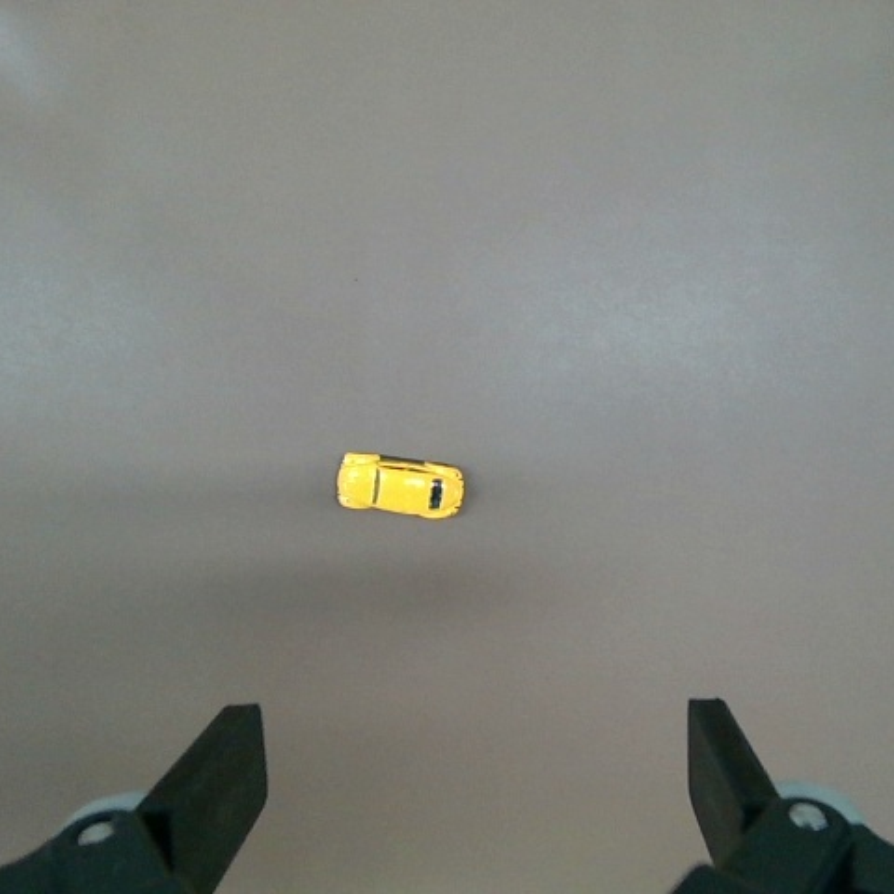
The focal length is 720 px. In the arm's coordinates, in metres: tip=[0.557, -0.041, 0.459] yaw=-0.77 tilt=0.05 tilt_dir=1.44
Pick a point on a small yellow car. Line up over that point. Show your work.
Small yellow car: pixel (419, 488)
Where the gripper would land: (525, 479)
Gap right in the picture ≈ -0.083 m
Gap up in the picture ≈ -0.002 m
Picture right, in the arm's axes = (cos(yaw), sin(yaw)) = (cos(-0.77), sin(-0.77)) = (0.718, -0.696)
Picture up, in the arm's axes = (-sin(yaw), cos(yaw)) = (0.696, 0.718)
Move = gap right × picture right + gap up × picture up = -0.083 × (0.718, -0.696) + (-0.002) × (0.696, 0.718) = (-0.061, 0.056) m
Target = tip + move = (0.557, -0.041) + (-0.061, 0.056) = (0.496, 0.015) m
Distance to move = √((-0.061)² + 0.056²) = 0.083 m
Lined up before moving (within 0.02 m)? 0.083 ≥ 0.02, so no
